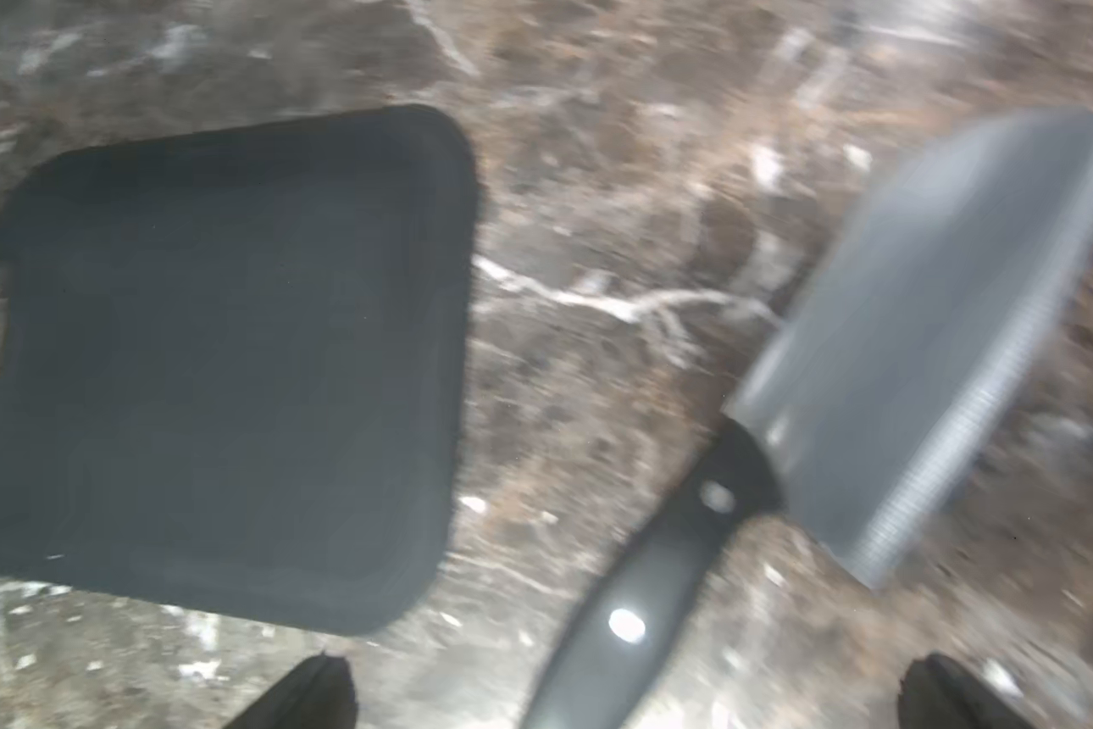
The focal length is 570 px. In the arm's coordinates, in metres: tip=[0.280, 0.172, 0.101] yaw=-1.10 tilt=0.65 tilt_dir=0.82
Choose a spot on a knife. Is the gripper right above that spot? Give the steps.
Knife: at (872, 397)
Spot straight below the gripper: (688, 570)
Gap right in the picture: about 0.057 m
Gap up in the picture: about 0.050 m
Picture right, in the arm's axes = (cos(yaw), sin(yaw)) = (cos(-1.10), sin(-1.10)) = (0.454, -0.891)
Picture up, in the arm's axes = (-sin(yaw), cos(yaw)) = (0.891, 0.454)
Move = gap right * picture right + gap up * picture up = 0.057 * (0.454, -0.891) + 0.050 * (0.891, 0.454) = (0.070, -0.028) m
Goal = tip + move = (0.280, 0.172) + (0.070, -0.028) = (0.350, 0.144) m
Length of the move = sqrt(0.070^2 + (-0.028)^2) = 0.075 m
Lined up (within 0.02 m)? 0.075 >= 0.02, so no
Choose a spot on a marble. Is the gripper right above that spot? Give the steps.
Marble: at (696, 23)
Spot straight below the gripper: (688, 570)
Gap right in the picture: about 0.002 m
Gap up in the picture: about 0.181 m
Picture right, in the arm's axes = (cos(yaw), sin(yaw)) = (cos(-1.10), sin(-1.10)) = (0.454, -0.891)
Picture up, in the arm's axes = (-sin(yaw), cos(yaw)) = (0.891, 0.454)
Move = gap right * picture right + gap up * picture up = 0.002 * (0.454, -0.891) + 0.181 * (0.891, 0.454) = (0.162, 0.080) m
Goal = tip + move = (0.280, 0.172) + (0.162, 0.080) = (0.442, 0.252) m
Length of the move = sqrt(0.162^2 + 0.080^2) = 0.181 m
Lined up (within 0.02 m)? 0.181 >= 0.02, so no
